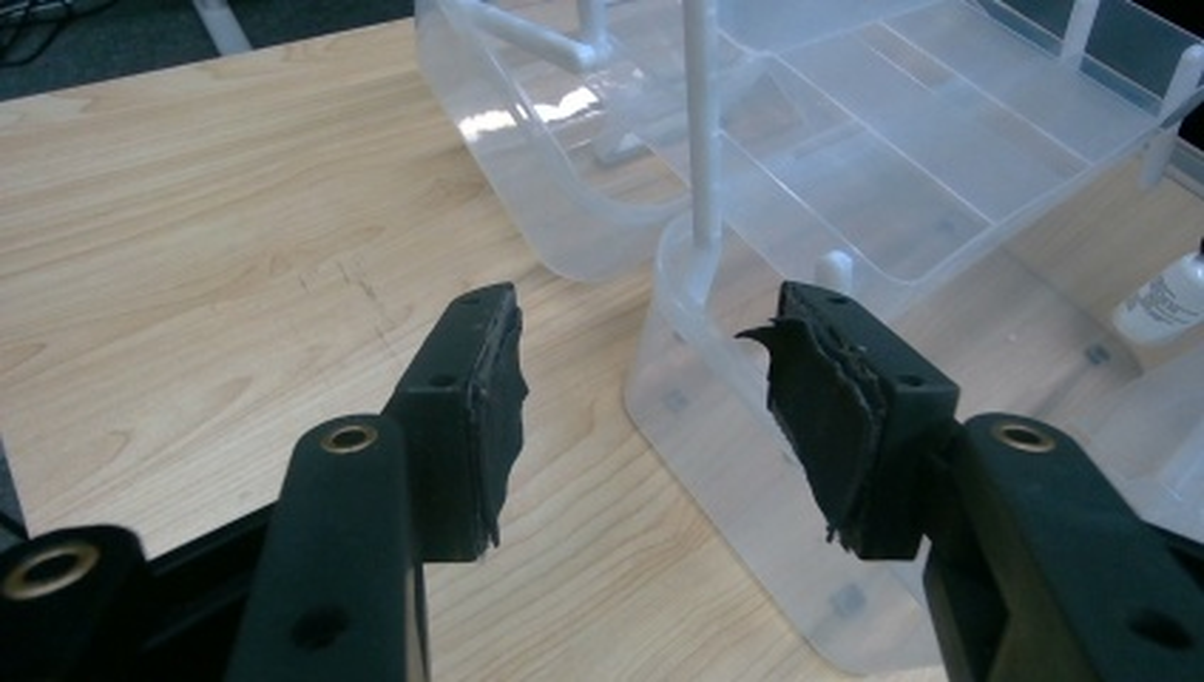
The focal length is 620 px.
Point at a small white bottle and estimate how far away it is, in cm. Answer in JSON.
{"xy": [1159, 311], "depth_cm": 33.5}
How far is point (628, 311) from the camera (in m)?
0.339
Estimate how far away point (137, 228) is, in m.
0.318
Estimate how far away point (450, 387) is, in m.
0.079
